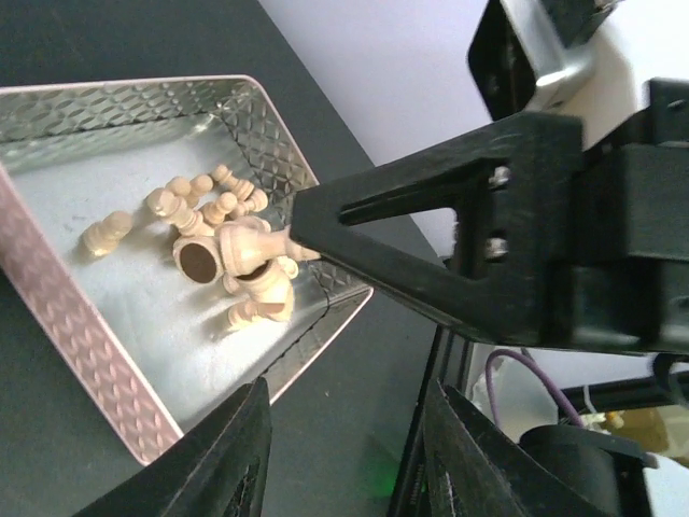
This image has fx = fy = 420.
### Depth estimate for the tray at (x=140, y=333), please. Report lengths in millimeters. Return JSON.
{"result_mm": 213}

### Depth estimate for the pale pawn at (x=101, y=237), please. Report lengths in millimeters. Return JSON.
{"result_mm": 203}

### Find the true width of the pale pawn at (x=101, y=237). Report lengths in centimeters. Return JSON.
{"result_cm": 1.3}

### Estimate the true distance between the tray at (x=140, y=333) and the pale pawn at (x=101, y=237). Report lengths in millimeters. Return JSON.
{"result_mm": 51}

